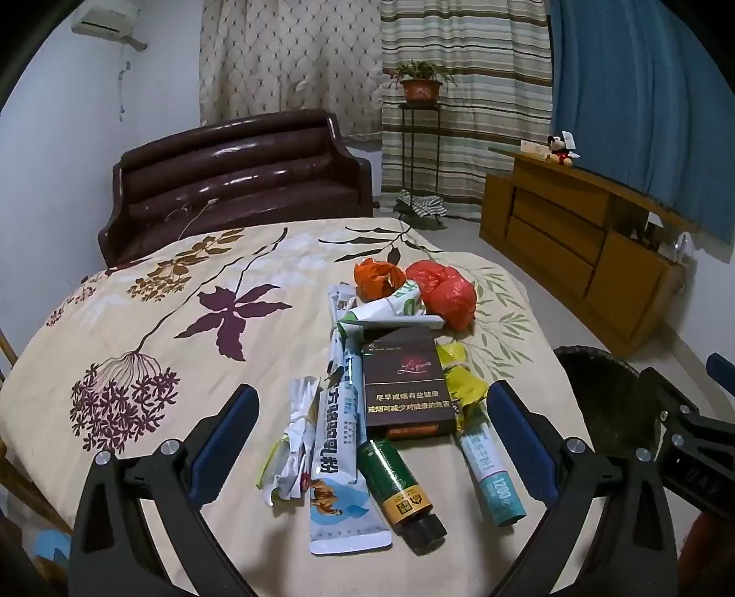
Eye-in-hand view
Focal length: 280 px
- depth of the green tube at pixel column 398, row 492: 12.3 cm
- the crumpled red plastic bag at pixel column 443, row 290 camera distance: 24.5 cm
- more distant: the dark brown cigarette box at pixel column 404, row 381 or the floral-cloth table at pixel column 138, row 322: the floral-cloth table
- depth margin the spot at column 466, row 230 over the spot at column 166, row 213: 50.9 cm
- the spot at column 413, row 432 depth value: 16.2 cm
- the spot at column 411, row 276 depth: 28.0 cm
